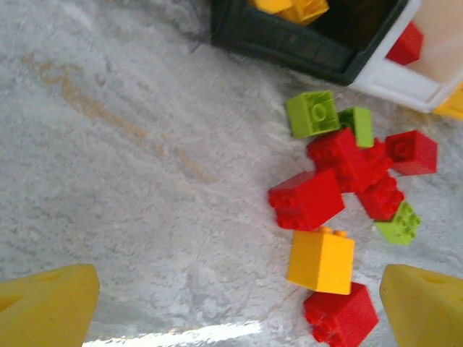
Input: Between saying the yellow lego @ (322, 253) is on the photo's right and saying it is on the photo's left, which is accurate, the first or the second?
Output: The first
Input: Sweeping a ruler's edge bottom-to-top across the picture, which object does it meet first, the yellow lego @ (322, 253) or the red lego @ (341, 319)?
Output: The red lego
